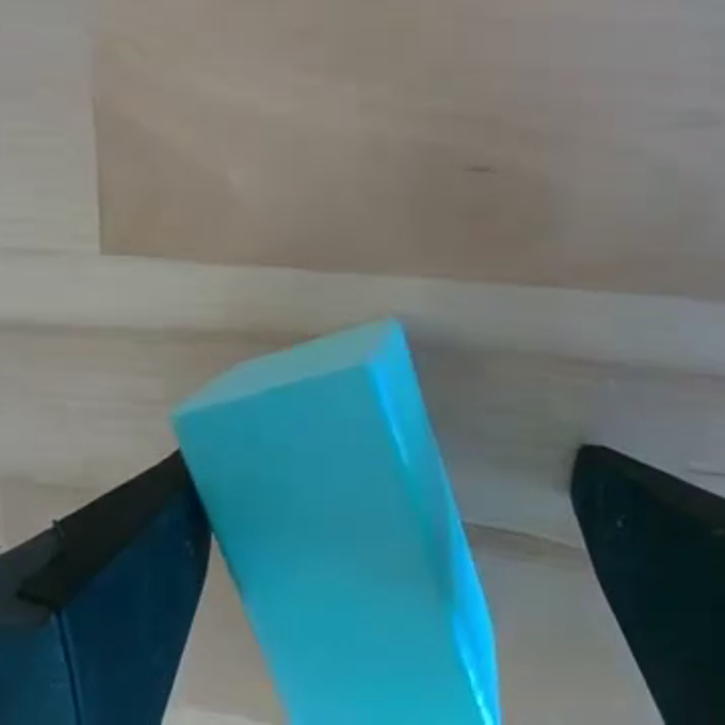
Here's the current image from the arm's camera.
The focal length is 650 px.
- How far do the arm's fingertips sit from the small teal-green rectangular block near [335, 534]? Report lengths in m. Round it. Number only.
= 0.02
